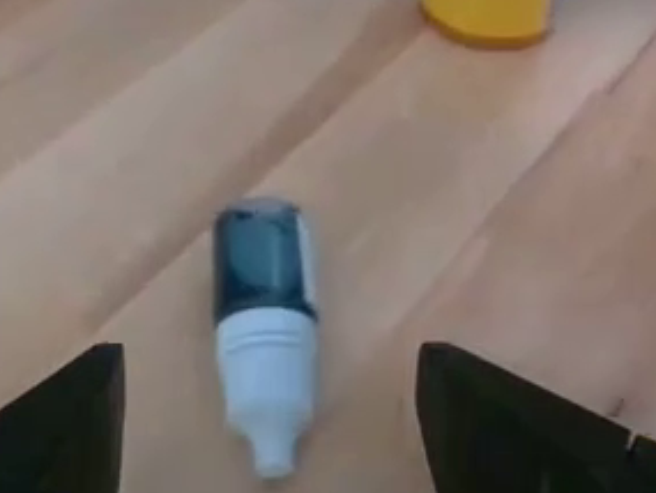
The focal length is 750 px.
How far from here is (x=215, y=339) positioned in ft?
0.421

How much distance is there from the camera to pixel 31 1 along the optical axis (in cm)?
20.5

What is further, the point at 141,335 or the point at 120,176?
the point at 120,176

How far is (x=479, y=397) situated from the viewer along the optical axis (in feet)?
0.290

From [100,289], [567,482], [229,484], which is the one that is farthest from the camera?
[100,289]

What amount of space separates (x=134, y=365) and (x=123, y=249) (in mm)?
28

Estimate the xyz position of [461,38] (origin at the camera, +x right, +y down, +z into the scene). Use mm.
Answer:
(33, -53, 200)

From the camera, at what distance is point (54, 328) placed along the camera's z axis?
13.9 cm

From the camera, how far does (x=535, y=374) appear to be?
0.141 m

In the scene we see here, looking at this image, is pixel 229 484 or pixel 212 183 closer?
pixel 229 484

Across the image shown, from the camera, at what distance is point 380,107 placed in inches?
7.24

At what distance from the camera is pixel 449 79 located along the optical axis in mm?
192

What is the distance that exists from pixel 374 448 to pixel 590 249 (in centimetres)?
6.4

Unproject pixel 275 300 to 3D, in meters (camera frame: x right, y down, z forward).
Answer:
(-0.009, 0.009, 0.126)

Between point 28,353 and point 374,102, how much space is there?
0.100 metres

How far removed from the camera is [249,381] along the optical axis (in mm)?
121

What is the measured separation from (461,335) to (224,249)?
4.7 centimetres
